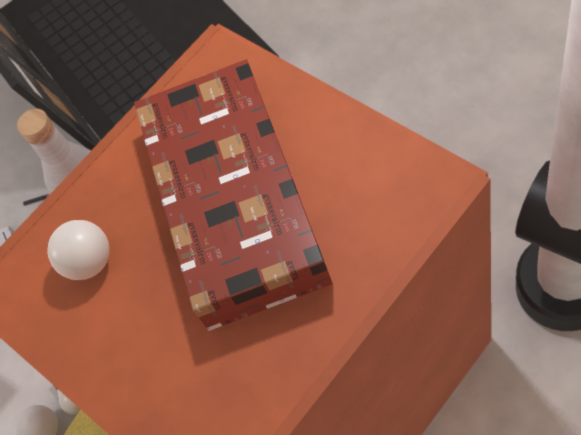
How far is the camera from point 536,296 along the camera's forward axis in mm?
884

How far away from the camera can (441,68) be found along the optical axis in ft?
3.528

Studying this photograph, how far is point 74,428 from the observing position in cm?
91.7

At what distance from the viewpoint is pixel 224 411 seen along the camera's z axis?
587mm

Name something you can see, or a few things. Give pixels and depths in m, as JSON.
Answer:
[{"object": "box", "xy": [229, 197], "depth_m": 0.618}]

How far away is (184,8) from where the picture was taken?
118.5 centimetres

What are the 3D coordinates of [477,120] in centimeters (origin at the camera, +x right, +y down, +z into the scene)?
(21.4, -11.2, 103.2)

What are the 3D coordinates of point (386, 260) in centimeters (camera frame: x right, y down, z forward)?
(6.5, 2.9, 61.5)

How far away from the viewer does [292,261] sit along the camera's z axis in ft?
1.920

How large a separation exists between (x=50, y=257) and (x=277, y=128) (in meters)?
0.192

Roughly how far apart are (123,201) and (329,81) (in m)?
0.479

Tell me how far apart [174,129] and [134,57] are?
21.29 inches

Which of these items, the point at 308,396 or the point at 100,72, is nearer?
the point at 308,396

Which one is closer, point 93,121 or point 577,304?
point 577,304

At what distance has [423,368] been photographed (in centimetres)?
75.1

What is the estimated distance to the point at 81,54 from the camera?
118.2cm

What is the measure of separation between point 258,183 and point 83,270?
136 mm

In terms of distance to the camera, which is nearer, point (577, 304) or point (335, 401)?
point (335, 401)
